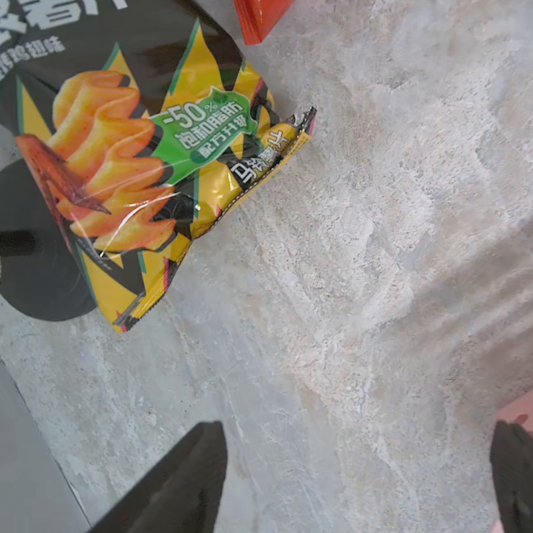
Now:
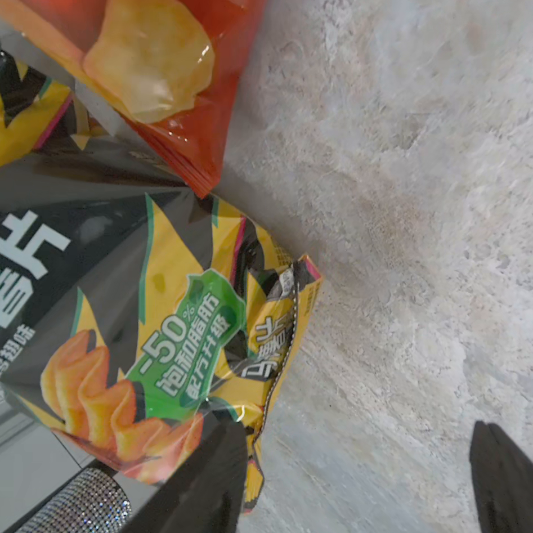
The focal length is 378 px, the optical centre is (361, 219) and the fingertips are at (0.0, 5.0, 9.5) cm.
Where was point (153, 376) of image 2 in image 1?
[172, 129]
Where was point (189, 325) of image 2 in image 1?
[210, 114]
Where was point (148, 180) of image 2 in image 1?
[198, 11]
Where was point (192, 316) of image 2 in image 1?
[214, 109]
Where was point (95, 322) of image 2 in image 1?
[130, 71]
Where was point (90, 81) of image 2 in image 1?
out of view
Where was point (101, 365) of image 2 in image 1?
[131, 100]
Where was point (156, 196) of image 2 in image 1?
[203, 24]
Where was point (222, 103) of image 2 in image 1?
out of view
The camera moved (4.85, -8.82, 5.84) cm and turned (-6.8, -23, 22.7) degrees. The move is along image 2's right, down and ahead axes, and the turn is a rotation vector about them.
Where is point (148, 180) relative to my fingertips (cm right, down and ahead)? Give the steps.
In image 1: (198, 11)
Lens distortion: small
With the camera's turn undone = (198, 11) rotated by (6.8, 23, -22.7) degrees = (281, 27)
Parallax in y = 27 - 180 = -153 px
Pixels from centre = 27 - 219 = -192 px
Depth = (focal length * move down - pixels from centre * move ahead) / parallax = (378 * (-8.82) - (-192) * 5.84) / (-153) = (-3333.96 - (-1121.28)) / (-153) = -2212.68 / (-153) = 14.5 cm
Right of the camera = (x - centre x) * depth / focal length = (148 - 361) * 14.5 / 378 = -8.2 cm
Down from the camera = (y - centre y) * depth / focal length = (180 - 219) * 14.5 / 378 = -1.5 cm
From the fingertips = (right, down, depth) - fingertips = (-8.2, -1.5, 14.5) - (0.0, 5.0, 9.5) = (-8.2, -6.5, 5.0) cm
Is that point where the fingertips would close? no
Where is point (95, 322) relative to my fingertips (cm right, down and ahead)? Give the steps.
In image 1: (130, 71)
Lens distortion: small
With the camera's turn undone = (130, 71) rotated by (6.8, 23, -22.7) degrees = (257, 109)
Parallax in y = 109 - 322 = -213 px
Pixels from centre = 109 - 219 = -110 px
Depth = (focal length * move down - pixels from centre * move ahead) / parallax = (378 * (-8.82) - (-110) * 5.84) / (-213) = (-3333.96 - (-642.4)) / (-213) = -2691.56 / (-213) = 12.6 cm
Right of the camera: about -8.8 cm
Down from the camera: about 3.2 cm
From the fingertips = (right, down, depth) - fingertips = (-8.8, 3.2, 12.6) - (0.0, 5.0, 9.5) = (-8.8, -1.8, 3.1) cm
Is that point where the fingertips would close? no
